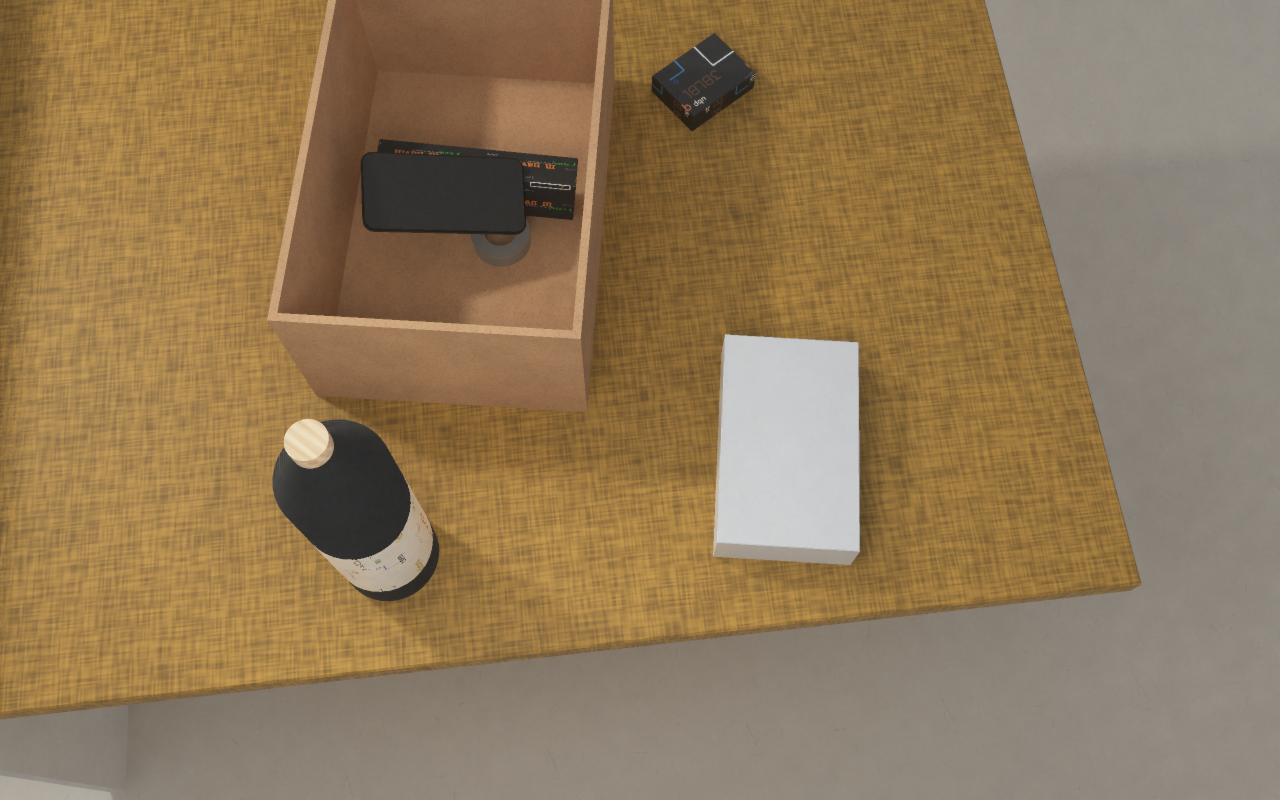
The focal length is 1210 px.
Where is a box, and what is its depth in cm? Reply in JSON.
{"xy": [703, 81], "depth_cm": 126.0}
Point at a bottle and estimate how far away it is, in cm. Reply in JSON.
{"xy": [355, 507], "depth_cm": 86.2}
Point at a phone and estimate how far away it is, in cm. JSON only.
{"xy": [442, 194], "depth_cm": 113.8}
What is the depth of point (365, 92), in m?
1.245
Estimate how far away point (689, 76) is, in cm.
126.2
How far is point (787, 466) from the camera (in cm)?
108.2
